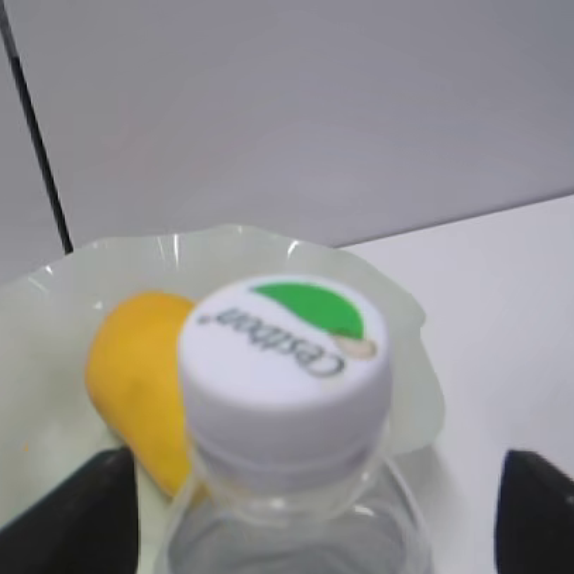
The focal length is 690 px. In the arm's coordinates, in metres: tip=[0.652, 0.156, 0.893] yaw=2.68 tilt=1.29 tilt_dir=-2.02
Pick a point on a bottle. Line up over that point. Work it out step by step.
Bottle: at (294, 570)
Going straight down, the gripper lands at: (315, 519)
Offset right in the picture: about -0.004 m
Offset up in the picture: about -0.006 m
Picture right, in the arm's axes = (cos(yaw), sin(yaw)) = (cos(2.68), sin(2.68)) = (-0.895, 0.445)
Picture up, in the arm's axes = (-sin(yaw), cos(yaw)) = (-0.445, -0.895)
Move = offset right * picture right + offset up * picture up = -0.004 * (-0.895, 0.445) + (-0.006) * (-0.445, -0.895) = (0.006, 0.004) m
New position = tip + move = (0.652, 0.156) + (0.006, 0.004) = (0.658, 0.160) m
Distance to move = sqrt(0.006^2 + 0.004^2) = 0.007 m
Lined up to begin with (within 0.02 m)? 0.007 < 0.02, so yes
